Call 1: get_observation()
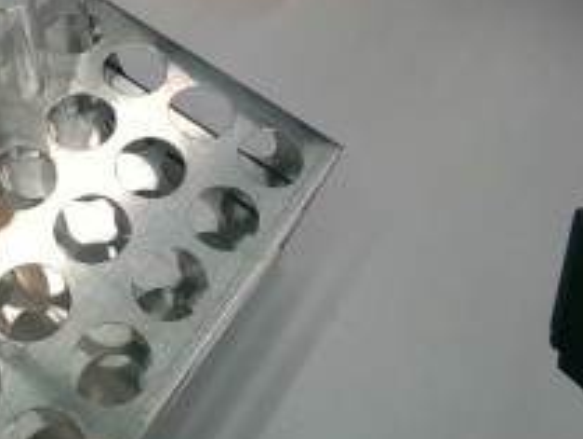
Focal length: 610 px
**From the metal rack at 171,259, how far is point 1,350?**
4.5cm

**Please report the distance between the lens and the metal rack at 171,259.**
14.9cm

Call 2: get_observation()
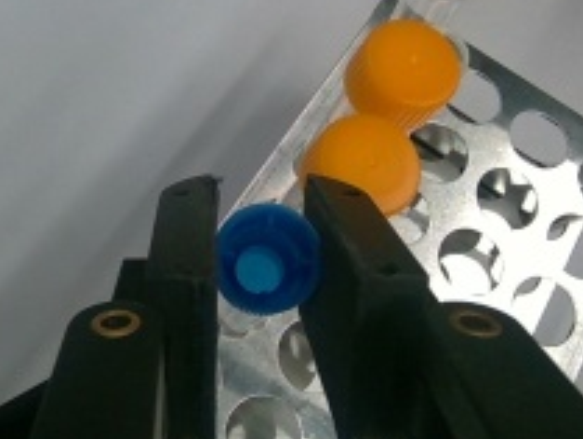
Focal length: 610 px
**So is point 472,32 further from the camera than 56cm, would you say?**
no

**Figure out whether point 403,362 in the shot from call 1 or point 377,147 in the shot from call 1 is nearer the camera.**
point 403,362 in the shot from call 1

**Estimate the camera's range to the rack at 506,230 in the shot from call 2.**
18.0cm

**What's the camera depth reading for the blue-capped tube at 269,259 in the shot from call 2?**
8.8cm

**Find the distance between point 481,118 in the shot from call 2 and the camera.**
19.3cm

